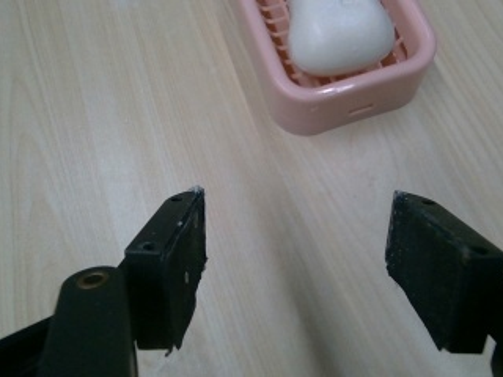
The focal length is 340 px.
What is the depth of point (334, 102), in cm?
16.5
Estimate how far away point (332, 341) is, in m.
0.162
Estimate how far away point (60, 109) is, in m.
0.203
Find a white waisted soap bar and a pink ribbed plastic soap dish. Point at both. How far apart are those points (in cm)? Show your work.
White waisted soap bar: pixel (341, 38), depth ≈ 15.5 cm
Pink ribbed plastic soap dish: pixel (316, 104), depth ≈ 16.3 cm
Gap in the image plane ≈ 3.0 cm
Depth gap = 16.3 - 15.5 = 0.8 cm
Total distance = √(gap in the image plane² + depth gap²) = √(3.0² + 0.8²) = 3.1 cm
